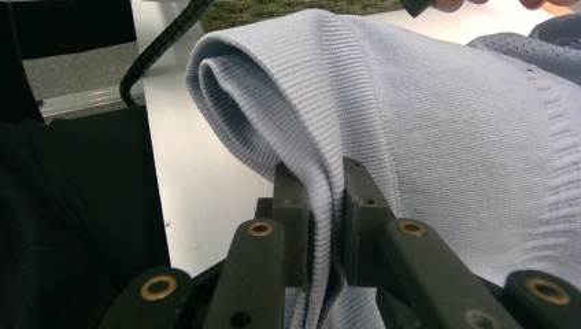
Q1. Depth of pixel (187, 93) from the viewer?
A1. approx. 25.4 centimetres

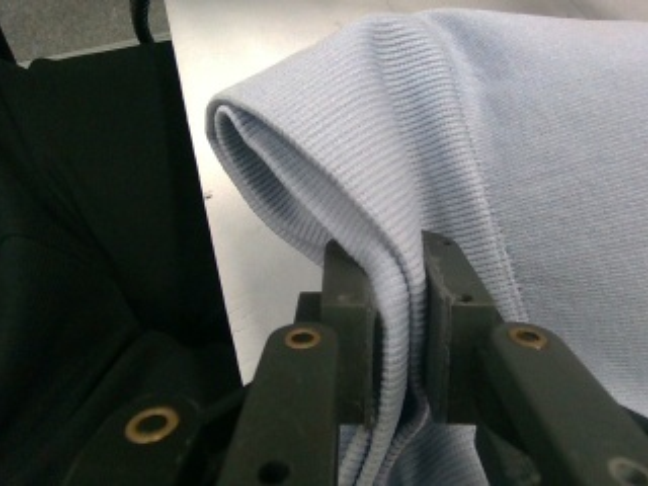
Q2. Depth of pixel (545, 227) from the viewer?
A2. approx. 12.3 centimetres

